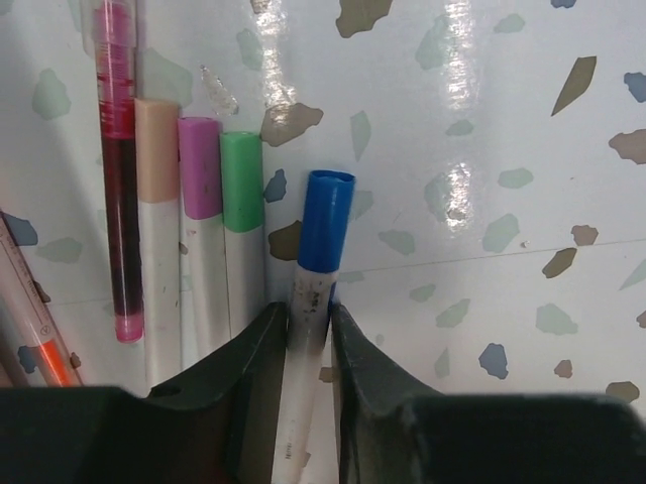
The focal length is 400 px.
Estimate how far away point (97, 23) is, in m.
0.109
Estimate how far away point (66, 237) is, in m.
0.139
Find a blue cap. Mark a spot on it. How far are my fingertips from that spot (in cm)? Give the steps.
Where the fingertips would meet: at (307, 310), depth ≈ 14.8 cm
Blue cap: at (330, 189), depth ≈ 12.1 cm
Ahead = object depth - fingertip depth = 12.1 - 14.8 = -2.7 cm
Right of the fingertips ≈ 0.9 cm
Down from the fingertips ≈ -4.2 cm
Total distance = √(ahead² + right² + down²) = √((-2.7)² + 0.9² + (-4.2)²) = 5.1 cm
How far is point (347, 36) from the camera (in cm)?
11.5
